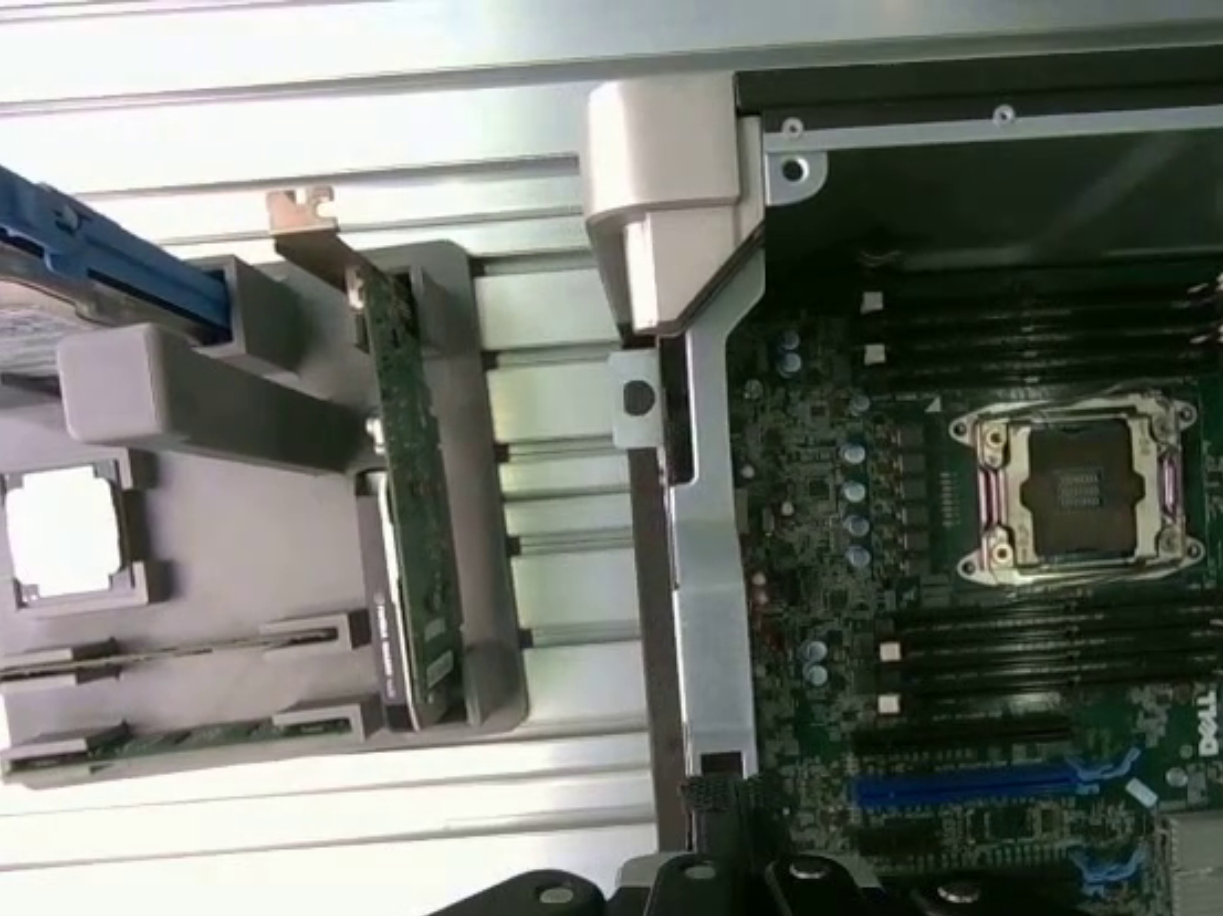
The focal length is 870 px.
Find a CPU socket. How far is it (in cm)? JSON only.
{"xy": [1080, 476], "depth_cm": 35.0}
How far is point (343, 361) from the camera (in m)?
0.360
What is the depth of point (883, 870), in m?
0.355
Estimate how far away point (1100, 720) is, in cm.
35.5
